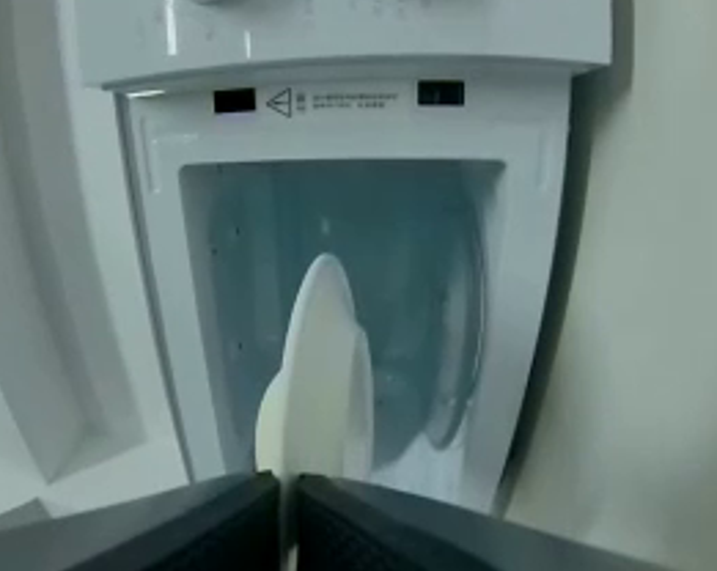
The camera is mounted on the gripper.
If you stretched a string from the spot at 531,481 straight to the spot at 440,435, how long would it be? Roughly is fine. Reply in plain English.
They're about 3 in apart.

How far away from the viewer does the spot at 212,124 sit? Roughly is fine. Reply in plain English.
Roughly 8 in from the viewpoint.

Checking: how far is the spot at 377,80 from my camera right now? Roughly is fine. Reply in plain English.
Around 7 in.

